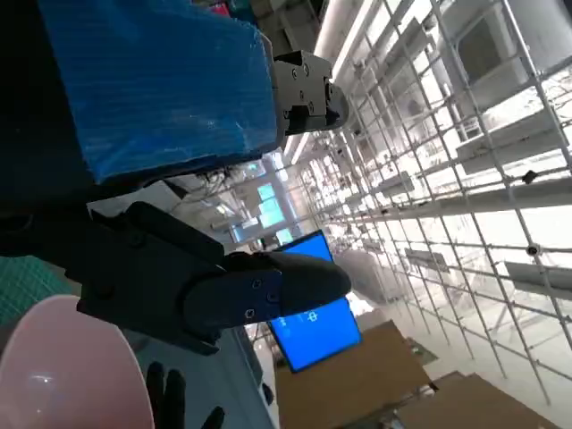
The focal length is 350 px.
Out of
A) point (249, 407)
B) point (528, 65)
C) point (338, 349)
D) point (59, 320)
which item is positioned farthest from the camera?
point (528, 65)

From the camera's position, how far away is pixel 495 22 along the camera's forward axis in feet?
7.979

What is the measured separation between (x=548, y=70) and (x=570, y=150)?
533mm

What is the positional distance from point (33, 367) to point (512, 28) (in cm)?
297.2

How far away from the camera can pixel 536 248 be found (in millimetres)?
2779

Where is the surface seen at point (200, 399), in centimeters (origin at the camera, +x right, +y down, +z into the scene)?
(-25.9, 56.0, 106.9)

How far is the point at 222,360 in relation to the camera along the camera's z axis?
1.087 m

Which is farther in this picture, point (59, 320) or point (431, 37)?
point (431, 37)

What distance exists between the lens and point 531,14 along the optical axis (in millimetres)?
2166

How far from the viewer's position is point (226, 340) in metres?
1.095

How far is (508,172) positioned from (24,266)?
3212mm

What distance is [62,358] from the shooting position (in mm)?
305

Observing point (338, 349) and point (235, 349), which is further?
point (338, 349)

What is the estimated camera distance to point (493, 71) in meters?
2.571

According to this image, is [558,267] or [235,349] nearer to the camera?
[235,349]

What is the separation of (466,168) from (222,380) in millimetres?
2991

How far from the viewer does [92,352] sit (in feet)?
1.044

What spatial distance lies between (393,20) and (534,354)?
3.420 meters

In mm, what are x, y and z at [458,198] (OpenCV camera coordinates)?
(1700, -176, 3425)

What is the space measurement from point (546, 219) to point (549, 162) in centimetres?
47.0

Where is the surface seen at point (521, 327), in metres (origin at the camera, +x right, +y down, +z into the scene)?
(2.247, 1.052, 3.294)

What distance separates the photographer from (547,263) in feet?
9.096

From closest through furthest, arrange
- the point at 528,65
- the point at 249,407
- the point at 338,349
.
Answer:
the point at 249,407 → the point at 338,349 → the point at 528,65
